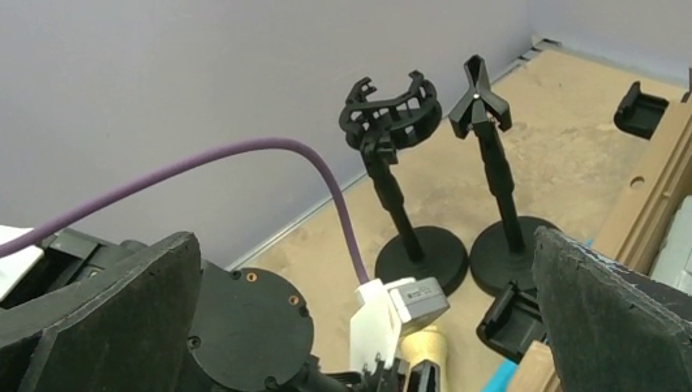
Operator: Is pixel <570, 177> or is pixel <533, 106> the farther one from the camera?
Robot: Pixel <533, 106> is the more distant one.
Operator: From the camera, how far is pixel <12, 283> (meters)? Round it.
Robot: Looks like 0.29 m.
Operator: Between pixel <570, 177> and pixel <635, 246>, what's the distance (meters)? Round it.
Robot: I get 0.31 m.
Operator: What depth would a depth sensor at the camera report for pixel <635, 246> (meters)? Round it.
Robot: 0.38 m from the camera.
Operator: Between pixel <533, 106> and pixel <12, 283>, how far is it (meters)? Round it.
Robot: Just about 0.70 m.
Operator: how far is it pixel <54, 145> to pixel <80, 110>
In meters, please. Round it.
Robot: My estimate is 0.05 m.
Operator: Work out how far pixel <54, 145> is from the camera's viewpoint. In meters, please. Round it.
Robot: Somewhere near 0.66 m.
